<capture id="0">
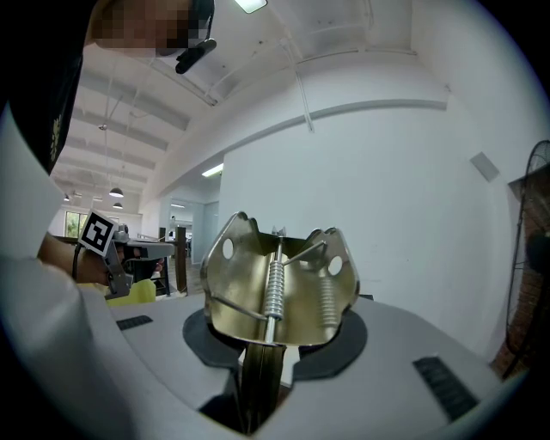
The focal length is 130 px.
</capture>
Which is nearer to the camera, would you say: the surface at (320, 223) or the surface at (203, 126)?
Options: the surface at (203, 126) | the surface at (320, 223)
the surface at (320, 223)
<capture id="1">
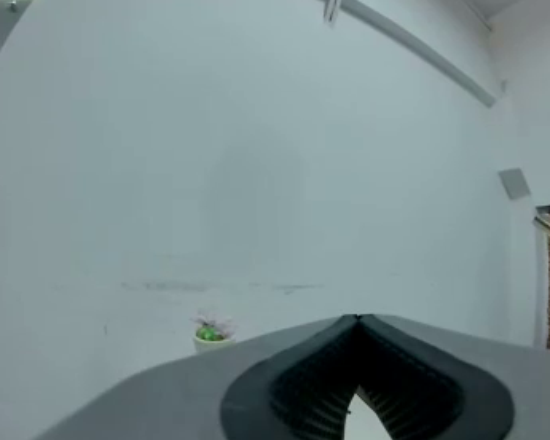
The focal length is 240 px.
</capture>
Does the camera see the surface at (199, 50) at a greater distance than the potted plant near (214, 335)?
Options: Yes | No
Yes
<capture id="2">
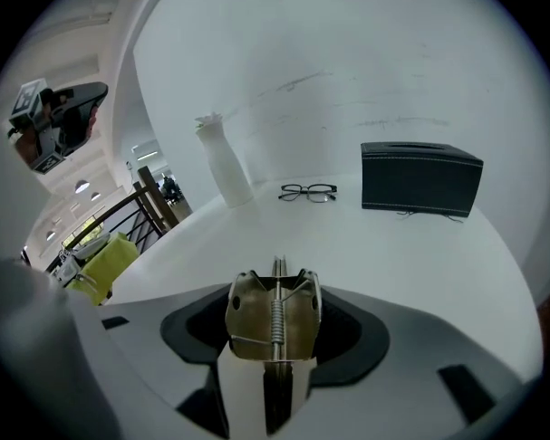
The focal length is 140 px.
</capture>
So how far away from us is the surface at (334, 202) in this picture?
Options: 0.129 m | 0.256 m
0.256 m
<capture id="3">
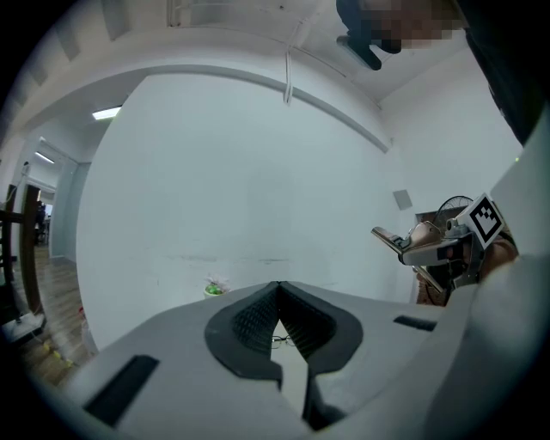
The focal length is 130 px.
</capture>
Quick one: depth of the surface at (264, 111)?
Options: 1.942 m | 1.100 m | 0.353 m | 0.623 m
0.623 m
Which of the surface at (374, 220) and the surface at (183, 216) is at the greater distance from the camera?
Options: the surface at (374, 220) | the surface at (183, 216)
the surface at (374, 220)
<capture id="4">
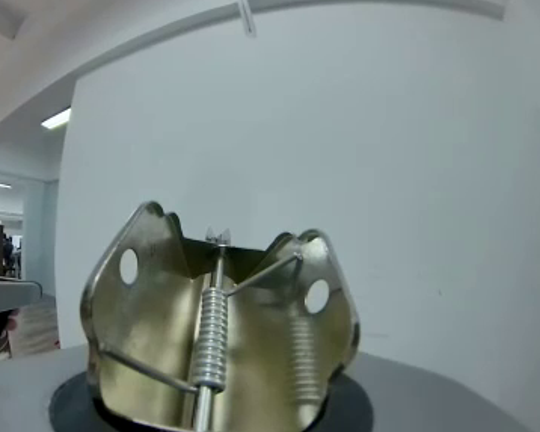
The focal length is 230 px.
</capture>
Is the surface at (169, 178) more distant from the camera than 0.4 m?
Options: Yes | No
Yes
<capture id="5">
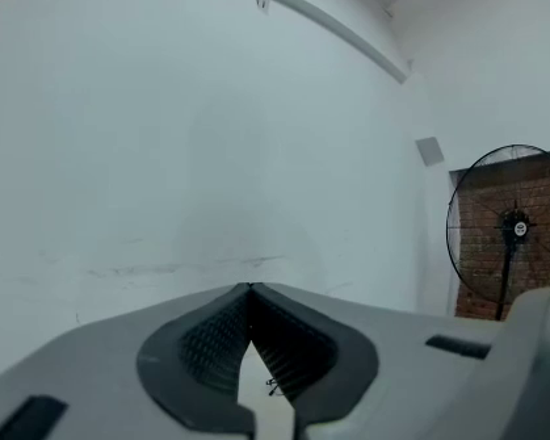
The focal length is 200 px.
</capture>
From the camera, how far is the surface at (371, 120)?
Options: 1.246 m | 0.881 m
0.881 m
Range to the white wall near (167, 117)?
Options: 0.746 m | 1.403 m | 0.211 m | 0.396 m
0.396 m
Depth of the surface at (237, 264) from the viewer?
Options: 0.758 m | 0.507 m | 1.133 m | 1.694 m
0.507 m
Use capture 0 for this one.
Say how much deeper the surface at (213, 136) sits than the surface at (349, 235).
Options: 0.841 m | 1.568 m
0.841 m
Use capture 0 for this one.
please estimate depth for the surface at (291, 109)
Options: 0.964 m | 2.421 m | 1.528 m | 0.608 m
0.964 m
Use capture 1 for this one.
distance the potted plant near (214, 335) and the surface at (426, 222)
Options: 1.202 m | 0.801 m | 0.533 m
0.801 m
